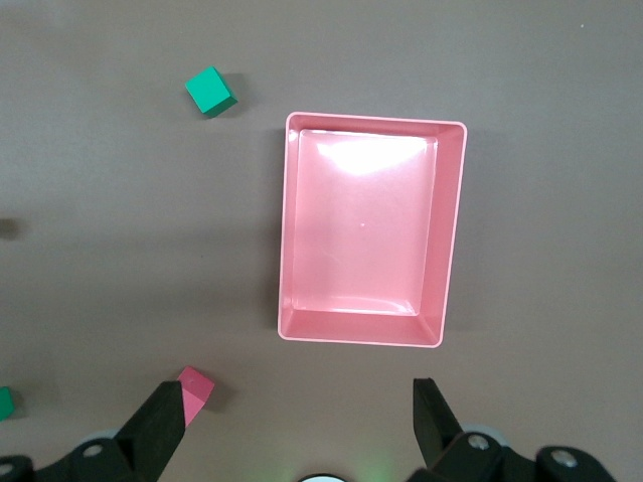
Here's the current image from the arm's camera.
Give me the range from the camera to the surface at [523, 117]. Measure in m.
0.600m
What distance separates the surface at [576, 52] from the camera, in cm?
58.1cm
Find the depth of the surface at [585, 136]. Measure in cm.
60.3cm
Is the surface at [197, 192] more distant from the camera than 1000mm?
No
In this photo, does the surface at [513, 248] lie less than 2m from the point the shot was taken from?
Yes
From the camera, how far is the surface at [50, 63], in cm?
60.1cm
